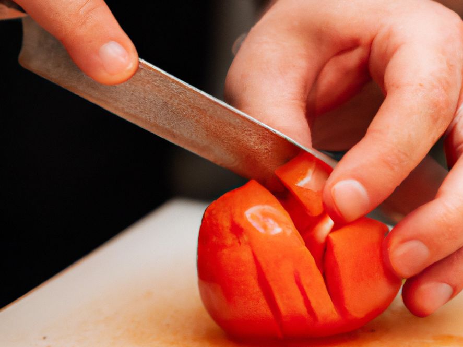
Give me the depth of the knife blade at (170, 112). Use centimeters. Round it. Tell me briefly. In camera coordinates, the knife blade at (170, 112) has a depth of 29 centimetres.
At what distance from the camera does the tomato at (290, 261) appear, in centimeters? Round it. Tell me briefly. The tomato at (290, 261) appears at a camera distance of 28 centimetres.
is the tomato at (290, 261) thinner than 3 centimetres across No
